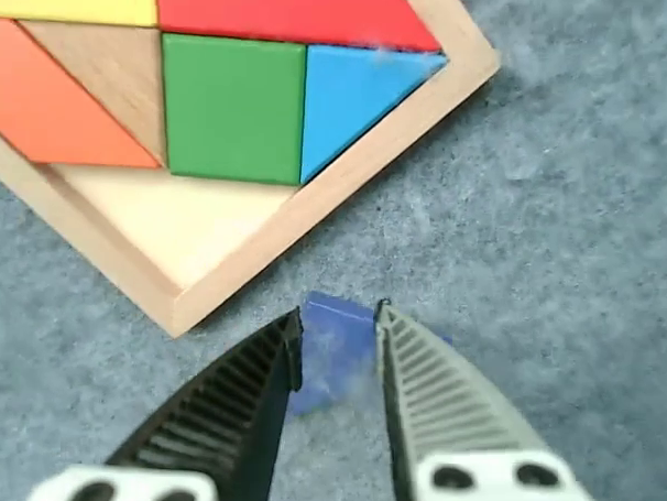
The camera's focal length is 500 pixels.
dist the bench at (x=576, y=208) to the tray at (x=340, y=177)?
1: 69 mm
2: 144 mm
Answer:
1
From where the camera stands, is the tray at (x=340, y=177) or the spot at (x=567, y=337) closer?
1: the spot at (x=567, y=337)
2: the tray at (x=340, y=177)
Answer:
2
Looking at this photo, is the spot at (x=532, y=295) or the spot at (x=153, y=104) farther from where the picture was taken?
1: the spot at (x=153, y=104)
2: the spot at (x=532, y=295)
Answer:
2
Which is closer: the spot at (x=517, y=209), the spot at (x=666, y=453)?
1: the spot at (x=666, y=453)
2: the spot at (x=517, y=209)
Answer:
2
